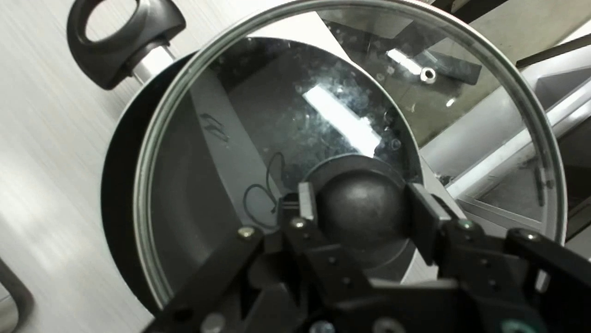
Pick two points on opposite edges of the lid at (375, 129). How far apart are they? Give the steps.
True size ≈ 24.3 cm
Endpoints: (138, 168), (537, 103)
Apparent size = √((537 − 138)² + (168 − 103)²) = 404 px
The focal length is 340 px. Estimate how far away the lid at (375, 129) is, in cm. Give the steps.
Distance from the camera = focal length × true size / apparent size = 340 × 24.3 / 404 = 20.5 cm
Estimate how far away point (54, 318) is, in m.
0.369
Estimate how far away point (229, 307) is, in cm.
9.4
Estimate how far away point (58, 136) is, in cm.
34.8
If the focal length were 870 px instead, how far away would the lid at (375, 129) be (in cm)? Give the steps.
Distance from the camera = focal length × true size / apparent size = 870 × 24.3 / 404 = 52.3 cm
